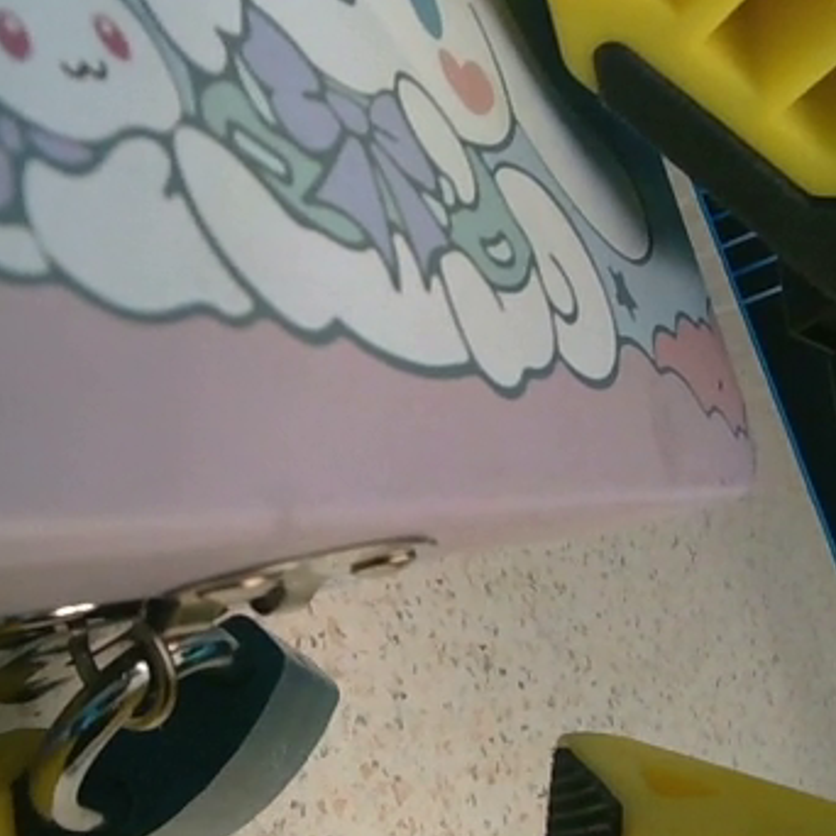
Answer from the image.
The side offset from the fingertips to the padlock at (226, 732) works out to 0.8 cm to the left.
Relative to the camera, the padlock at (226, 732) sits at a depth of 9.0 cm.
